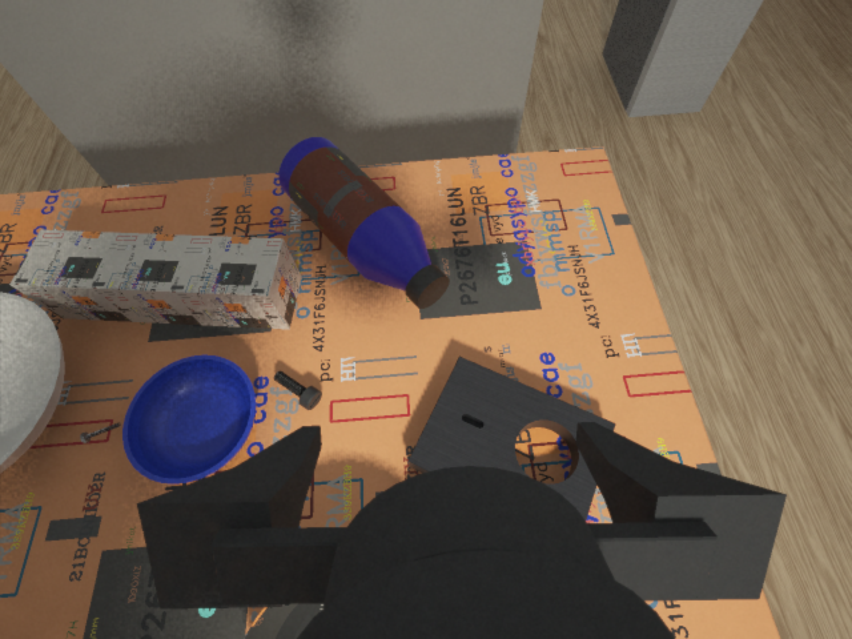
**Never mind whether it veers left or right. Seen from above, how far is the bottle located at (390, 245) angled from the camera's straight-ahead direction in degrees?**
around 37 deg

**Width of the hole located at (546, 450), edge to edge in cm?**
around 3.8cm

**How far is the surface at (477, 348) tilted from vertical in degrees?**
around 90 deg

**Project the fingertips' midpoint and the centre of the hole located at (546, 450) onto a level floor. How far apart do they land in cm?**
around 6.4cm

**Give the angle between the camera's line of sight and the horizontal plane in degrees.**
around 62 deg

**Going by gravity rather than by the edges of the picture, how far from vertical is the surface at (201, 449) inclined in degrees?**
around 88 deg

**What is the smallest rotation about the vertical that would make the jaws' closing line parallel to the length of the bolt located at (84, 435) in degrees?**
around 23 deg

